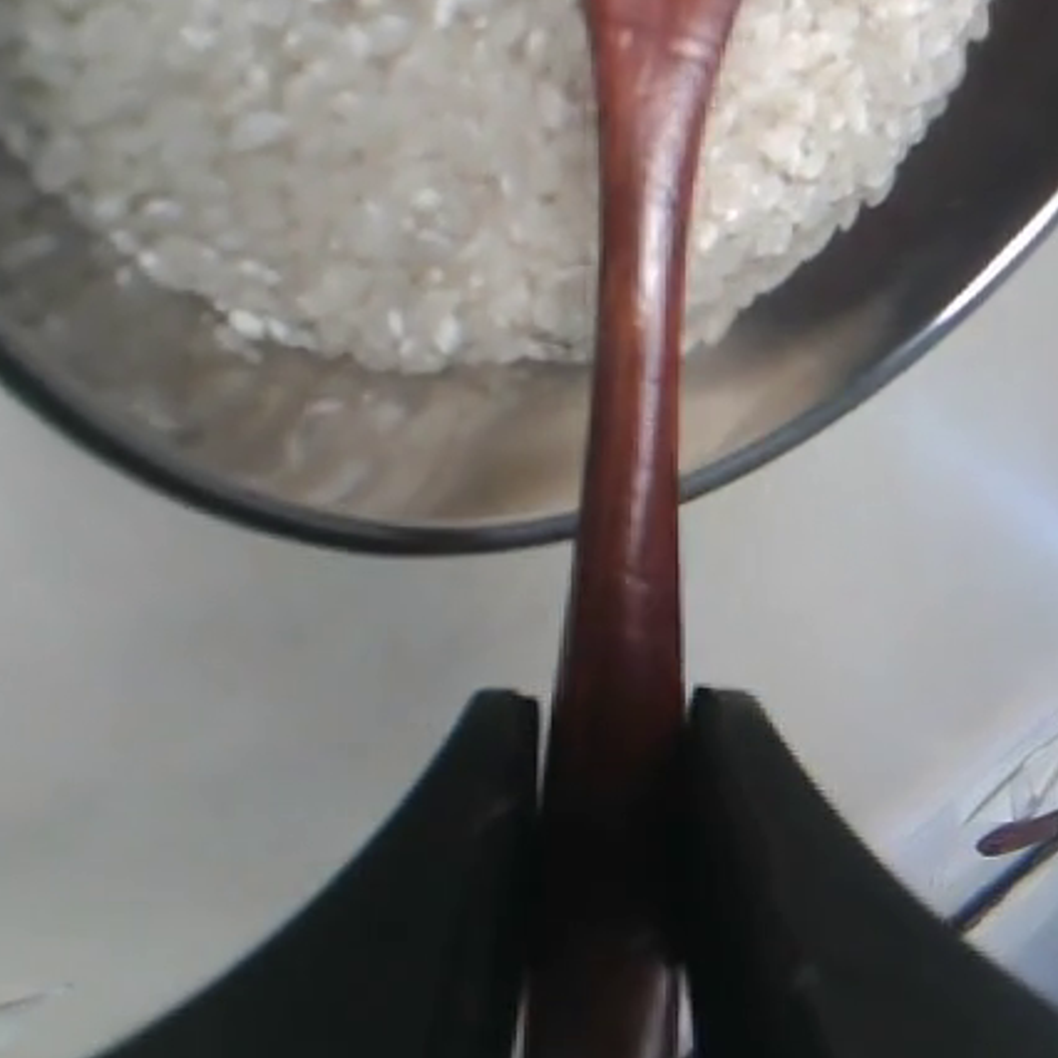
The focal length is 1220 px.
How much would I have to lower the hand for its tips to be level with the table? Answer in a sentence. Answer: I'd estimate 0.087 m.
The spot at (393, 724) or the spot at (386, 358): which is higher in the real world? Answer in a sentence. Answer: The spot at (386, 358) is higher.
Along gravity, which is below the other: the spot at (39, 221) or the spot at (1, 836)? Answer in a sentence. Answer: The spot at (1, 836) is lower.
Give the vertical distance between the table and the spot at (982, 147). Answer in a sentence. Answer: It's 0.054 m up.
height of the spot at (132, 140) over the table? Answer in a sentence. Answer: It's 0.043 m up.
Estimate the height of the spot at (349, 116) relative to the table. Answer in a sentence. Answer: Its height is 0.041 m.
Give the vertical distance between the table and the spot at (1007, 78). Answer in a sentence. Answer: Its height is 0.052 m.
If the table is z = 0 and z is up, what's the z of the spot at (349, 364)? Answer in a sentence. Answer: Its height is 0.045 m.
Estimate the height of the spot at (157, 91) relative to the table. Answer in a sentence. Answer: It's 0.043 m up.
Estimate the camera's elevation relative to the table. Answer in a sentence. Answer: The camera is at 0.138 m.
